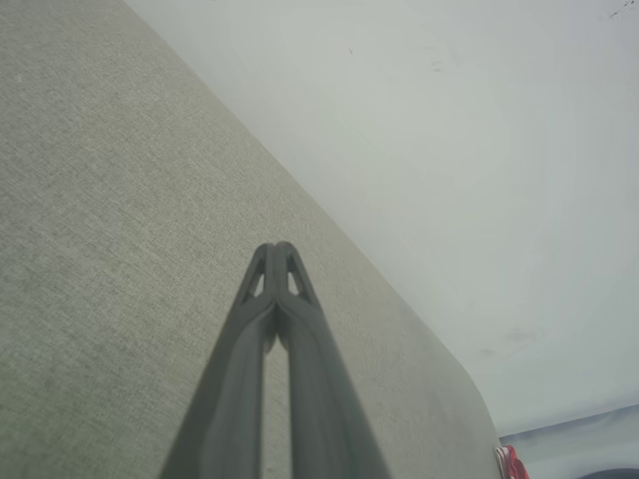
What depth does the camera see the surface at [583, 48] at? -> 20.3 inches.
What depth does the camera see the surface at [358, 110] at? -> 23.3 inches.
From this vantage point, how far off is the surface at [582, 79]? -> 21.3 inches.
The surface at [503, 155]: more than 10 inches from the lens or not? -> Yes.
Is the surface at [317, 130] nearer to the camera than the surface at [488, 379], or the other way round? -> The surface at [317, 130].
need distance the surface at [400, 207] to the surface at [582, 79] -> 14.3 inches.
